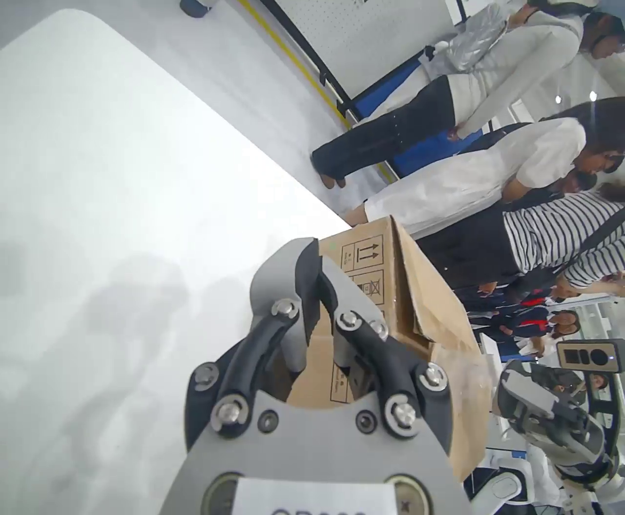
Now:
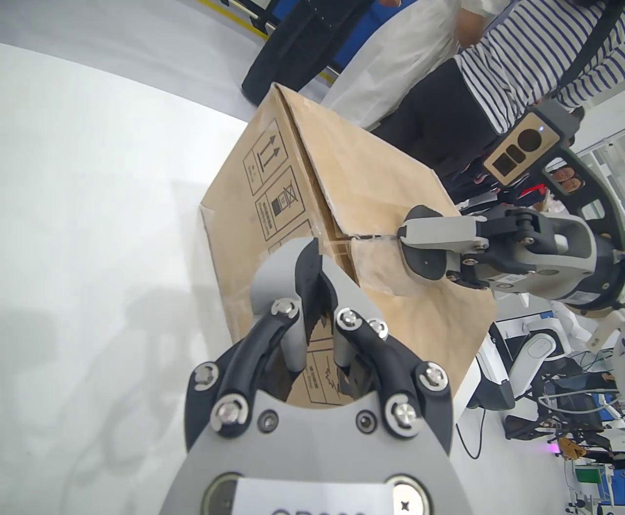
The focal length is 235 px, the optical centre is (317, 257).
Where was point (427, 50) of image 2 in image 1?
[477, 187]
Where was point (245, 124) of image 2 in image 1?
[331, 212]
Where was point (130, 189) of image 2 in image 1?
[252, 246]
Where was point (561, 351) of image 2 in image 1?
[525, 497]
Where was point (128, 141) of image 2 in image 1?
[261, 209]
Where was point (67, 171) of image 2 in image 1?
[220, 222]
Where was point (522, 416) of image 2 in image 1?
out of view
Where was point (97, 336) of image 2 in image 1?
[200, 359]
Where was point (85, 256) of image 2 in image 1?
[212, 291]
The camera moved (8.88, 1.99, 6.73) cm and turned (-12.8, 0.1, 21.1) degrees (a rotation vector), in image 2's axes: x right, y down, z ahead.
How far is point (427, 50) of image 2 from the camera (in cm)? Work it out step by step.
In image 1: (477, 187)
Lens distortion: too large to triangulate
Estimated depth ≈ 77.8 cm
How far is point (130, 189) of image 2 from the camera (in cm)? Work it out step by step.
In image 1: (252, 246)
Lens distortion: too large to triangulate
Estimated depth ≈ 21.9 cm
